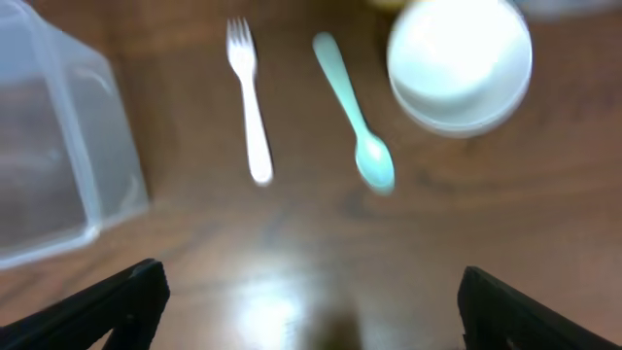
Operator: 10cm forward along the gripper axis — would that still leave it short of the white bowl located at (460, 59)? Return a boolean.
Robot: true
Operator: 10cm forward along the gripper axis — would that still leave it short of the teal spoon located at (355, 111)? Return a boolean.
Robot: true
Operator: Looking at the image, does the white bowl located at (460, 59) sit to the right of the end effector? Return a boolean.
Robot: true
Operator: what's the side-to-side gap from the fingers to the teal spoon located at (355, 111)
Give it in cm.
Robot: 4.4cm to the right, approximately.
